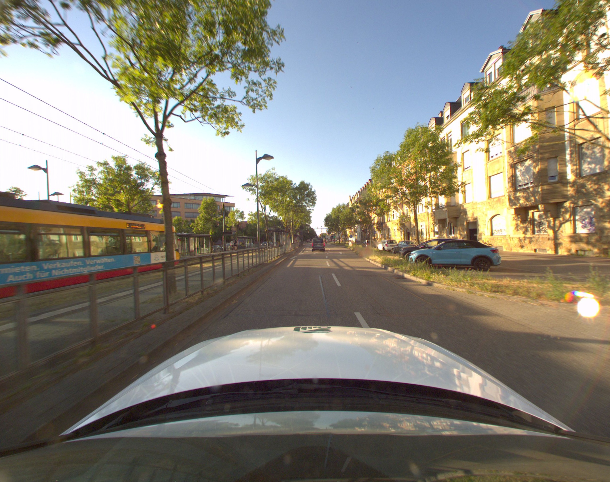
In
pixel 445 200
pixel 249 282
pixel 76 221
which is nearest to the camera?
pixel 249 282

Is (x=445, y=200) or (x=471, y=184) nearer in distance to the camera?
(x=471, y=184)

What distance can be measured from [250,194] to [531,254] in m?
21.1

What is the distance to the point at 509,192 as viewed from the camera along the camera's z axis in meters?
18.3

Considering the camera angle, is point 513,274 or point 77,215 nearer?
point 77,215

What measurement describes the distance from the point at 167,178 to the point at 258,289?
3.83 m

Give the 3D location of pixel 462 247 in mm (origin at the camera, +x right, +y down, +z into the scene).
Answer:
(7941, 381, 11825)

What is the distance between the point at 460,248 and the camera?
11791 millimetres

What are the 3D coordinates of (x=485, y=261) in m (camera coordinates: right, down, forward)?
(8.69, 1.05, 11.23)

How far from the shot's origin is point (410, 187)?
15.2 meters

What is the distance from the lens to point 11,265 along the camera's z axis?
22.9 feet

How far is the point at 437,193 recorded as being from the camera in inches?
646

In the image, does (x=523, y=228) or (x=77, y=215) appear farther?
(x=523, y=228)

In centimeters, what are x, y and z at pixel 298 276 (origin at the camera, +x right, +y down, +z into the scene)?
(-42, 152, 946)

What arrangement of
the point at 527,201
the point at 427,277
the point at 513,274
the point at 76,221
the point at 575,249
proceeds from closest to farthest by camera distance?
the point at 427,277, the point at 76,221, the point at 513,274, the point at 575,249, the point at 527,201

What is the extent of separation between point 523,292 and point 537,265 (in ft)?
30.6

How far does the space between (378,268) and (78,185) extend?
2049cm

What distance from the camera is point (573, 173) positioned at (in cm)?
1477

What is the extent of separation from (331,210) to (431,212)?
38457mm

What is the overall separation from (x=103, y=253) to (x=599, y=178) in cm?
2678

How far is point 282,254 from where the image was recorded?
2133 cm

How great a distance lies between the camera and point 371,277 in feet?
30.1

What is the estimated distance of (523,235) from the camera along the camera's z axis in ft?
60.7
